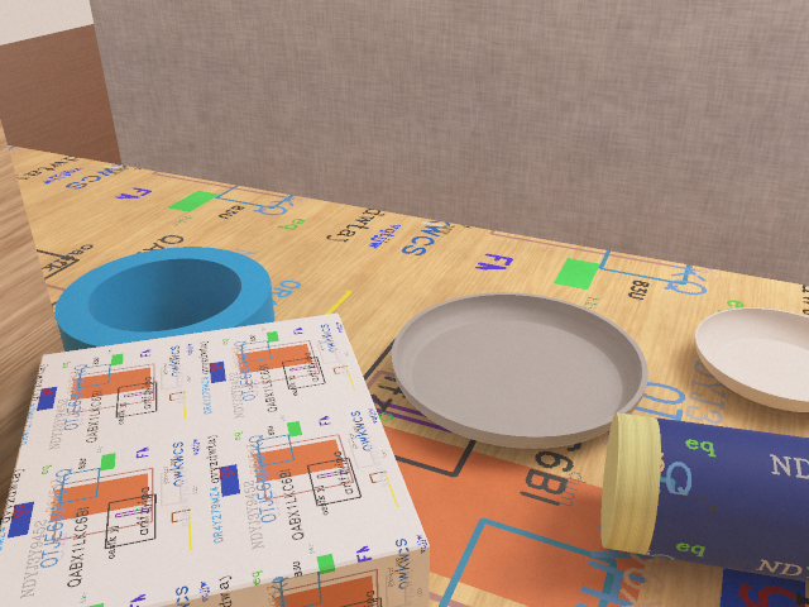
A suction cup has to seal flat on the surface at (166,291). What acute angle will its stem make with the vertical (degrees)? About 90°
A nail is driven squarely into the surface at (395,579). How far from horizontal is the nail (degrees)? About 0°
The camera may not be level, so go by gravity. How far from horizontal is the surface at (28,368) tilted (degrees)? About 90°
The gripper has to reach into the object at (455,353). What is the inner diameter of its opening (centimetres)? About 12.5 cm
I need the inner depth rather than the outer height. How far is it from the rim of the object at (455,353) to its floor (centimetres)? About 1.3 cm
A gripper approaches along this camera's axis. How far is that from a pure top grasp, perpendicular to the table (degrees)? About 60°
